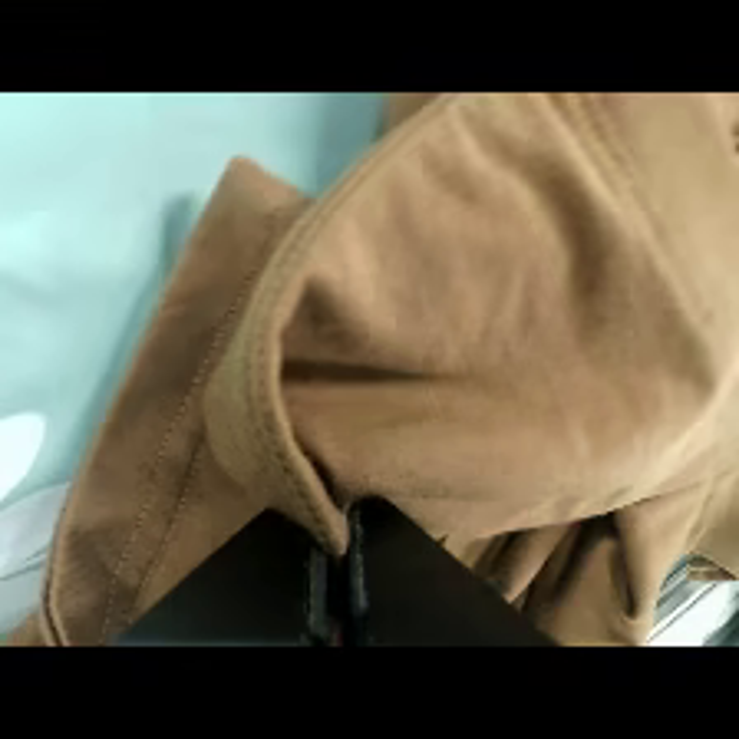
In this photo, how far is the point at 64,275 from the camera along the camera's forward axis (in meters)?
0.147

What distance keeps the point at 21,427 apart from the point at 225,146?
68mm

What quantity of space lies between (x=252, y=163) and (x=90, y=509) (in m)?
0.077

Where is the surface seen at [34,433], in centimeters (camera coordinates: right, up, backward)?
(-6.1, -1.0, -15.6)

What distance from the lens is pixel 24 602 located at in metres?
0.169

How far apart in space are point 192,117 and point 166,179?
13 mm

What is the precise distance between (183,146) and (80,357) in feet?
0.150

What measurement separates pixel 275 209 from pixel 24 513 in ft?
0.261

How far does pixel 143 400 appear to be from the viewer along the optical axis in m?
0.159

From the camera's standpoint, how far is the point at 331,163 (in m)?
0.174

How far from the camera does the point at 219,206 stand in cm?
15.6

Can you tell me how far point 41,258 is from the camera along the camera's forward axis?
0.469ft

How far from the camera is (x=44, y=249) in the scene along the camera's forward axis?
143mm

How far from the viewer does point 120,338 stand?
0.522 ft

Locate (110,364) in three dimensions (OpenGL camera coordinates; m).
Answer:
(-0.047, 0.004, -0.160)

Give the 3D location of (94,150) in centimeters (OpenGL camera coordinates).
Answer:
(-4.5, 4.2, -14.1)

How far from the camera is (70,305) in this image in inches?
5.91

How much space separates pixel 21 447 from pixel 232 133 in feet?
0.244
